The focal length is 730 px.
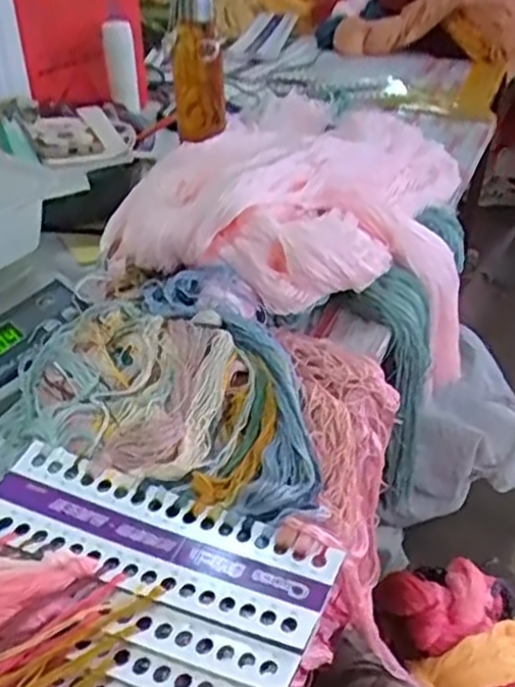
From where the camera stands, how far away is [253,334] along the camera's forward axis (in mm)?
649

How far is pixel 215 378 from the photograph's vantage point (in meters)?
0.601

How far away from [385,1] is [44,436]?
1.207 m

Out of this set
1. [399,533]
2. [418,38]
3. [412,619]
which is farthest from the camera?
[418,38]

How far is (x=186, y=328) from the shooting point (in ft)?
2.100

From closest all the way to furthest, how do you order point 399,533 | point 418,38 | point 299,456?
point 299,456
point 399,533
point 418,38

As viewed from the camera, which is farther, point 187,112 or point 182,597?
point 187,112

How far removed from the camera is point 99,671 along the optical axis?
1.337 ft

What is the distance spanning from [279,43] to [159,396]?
43.59 inches

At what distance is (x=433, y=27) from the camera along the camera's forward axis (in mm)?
1411

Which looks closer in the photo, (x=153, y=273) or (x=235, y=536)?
(x=235, y=536)

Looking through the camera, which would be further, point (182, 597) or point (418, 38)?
point (418, 38)

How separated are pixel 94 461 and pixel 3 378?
18.1 centimetres

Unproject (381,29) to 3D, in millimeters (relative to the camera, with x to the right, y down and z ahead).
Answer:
(244, -610, 1467)

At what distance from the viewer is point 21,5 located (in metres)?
1.037

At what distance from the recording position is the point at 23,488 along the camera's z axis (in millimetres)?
511

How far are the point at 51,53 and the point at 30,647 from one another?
3.069ft

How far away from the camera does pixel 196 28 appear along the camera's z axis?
913mm

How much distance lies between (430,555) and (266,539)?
2.951ft

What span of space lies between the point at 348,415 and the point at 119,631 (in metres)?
0.266

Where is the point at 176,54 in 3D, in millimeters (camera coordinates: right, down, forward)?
(-100, -359, 951)

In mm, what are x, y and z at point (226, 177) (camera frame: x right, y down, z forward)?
(-29, -159, 719)

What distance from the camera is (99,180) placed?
86.4cm
